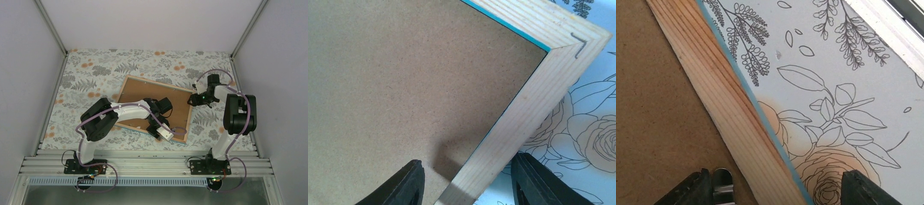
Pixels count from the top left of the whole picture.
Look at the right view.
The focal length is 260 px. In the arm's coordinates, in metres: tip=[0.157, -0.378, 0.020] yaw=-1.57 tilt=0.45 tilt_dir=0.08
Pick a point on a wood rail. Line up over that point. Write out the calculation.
Wood rail: pixel (713, 86)
Going straight down, the gripper lands at: (777, 175)
Gap right in the image ≈ -0.025 m
Gap up in the image ≈ 0.037 m
Image right, in the arm's axes = (cos(yaw), sin(yaw)) = (cos(-1.57), sin(-1.57)) = (0.001, -1.000)
Image up, in the arm's axes = (-sin(yaw), cos(yaw)) = (1.000, 0.001)
Move = gap right × image right + gap up × image up = -0.025 × (0.001, -1.000) + 0.037 × (1.000, 0.001) = (0.037, 0.025) m
Goal = tip + move = (0.157, -0.378) + (0.037, 0.025) = (0.194, -0.353) m
Distance to move = √(0.037² + 0.025²) = 0.045 m
Lined up before moving (within 0.02 m)? 0.045 ≥ 0.02, so no
